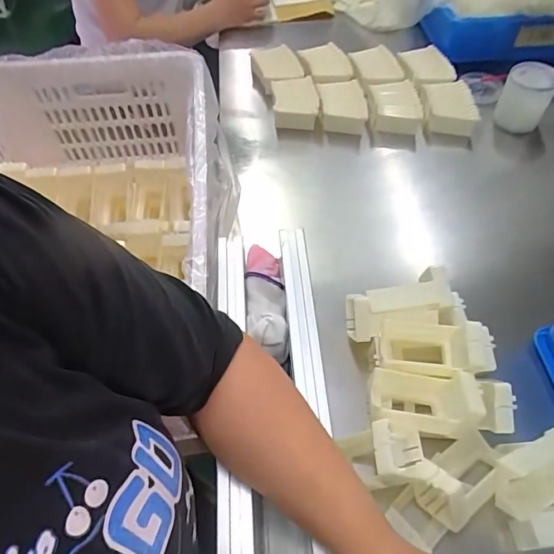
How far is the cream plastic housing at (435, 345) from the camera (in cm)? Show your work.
Edge pixels: (374, 344), (494, 346)
Actual size ~ 13.8 cm
Size in the image = sqrt((494 - 374)**2 + (346 - 344)**2) = 120 px
Focal length ~ 440 px
Distance from the camera = focal length * actual size / size in the image = 440 * 13.8 / 120 = 50.6 cm
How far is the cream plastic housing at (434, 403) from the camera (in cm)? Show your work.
Edge pixels: (368, 401), (484, 405)
Actual size ~ 12.0 cm
Size in the image = sqrt((484 - 368)**2 + (405 - 401)**2) = 116 px
Distance from the camera = focal length * actual size / size in the image = 440 * 12.0 / 116 = 45.5 cm
